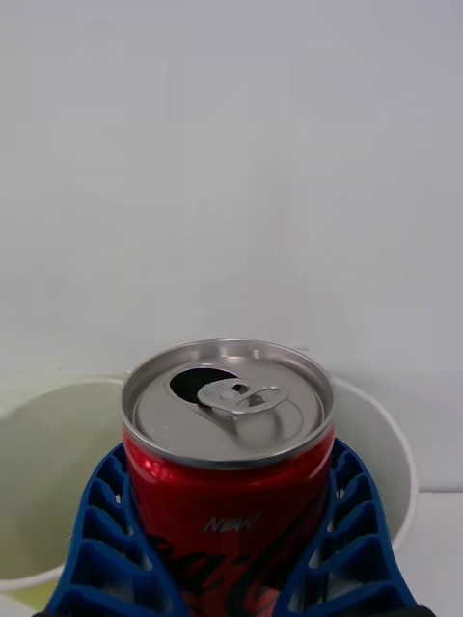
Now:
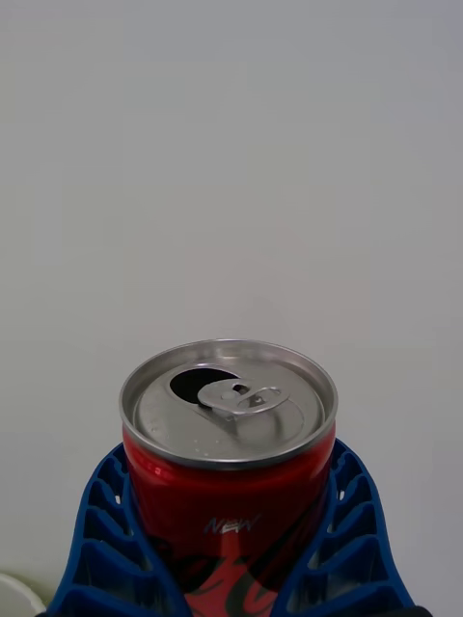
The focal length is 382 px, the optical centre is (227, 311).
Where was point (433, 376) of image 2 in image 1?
[432, 199]
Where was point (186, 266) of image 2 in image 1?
[227, 129]
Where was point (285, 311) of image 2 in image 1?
[310, 158]
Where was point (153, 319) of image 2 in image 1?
[205, 178]
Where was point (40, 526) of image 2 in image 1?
[140, 352]
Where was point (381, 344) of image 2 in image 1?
[389, 176]
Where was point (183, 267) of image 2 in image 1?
[225, 131]
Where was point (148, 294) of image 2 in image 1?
[199, 158]
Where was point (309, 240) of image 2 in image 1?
[326, 92]
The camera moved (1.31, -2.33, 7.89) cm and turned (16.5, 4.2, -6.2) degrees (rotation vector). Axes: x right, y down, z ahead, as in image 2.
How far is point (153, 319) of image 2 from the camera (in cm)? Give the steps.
In image 1: (205, 178)
Lens distortion: small
Corrected for the turn = (205, 178) rotated by (-16.5, -4.2, 6.2) degrees = (187, 289)
Disparity in x = 187 - 153 = 34 px
Pixels from centre = 187 - 227 = -40 px
Depth = (focal length × move right - pixels from centre × move ahead) / disparity = (382 × 1.31 - (-40) × 7.89) / 34 = (500.42 - (-315.6)) / 34 = 816.02 / 34 = 24.0 cm
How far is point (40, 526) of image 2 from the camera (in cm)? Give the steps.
In image 1: (140, 352)
Lens distortion: too large to triangulate
Depth by eye ≈ 29.2 cm
